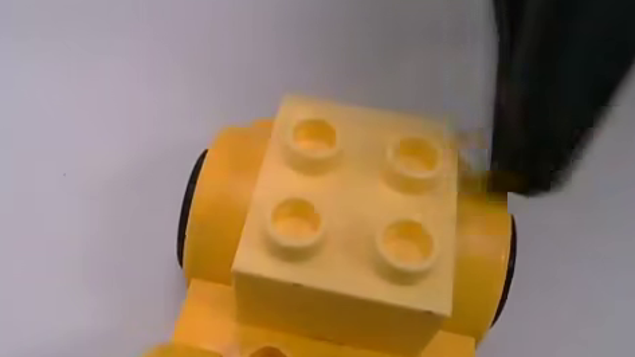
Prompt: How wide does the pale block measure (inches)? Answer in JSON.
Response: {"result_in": 1.1}

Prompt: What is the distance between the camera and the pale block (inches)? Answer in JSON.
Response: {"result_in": 3.0}

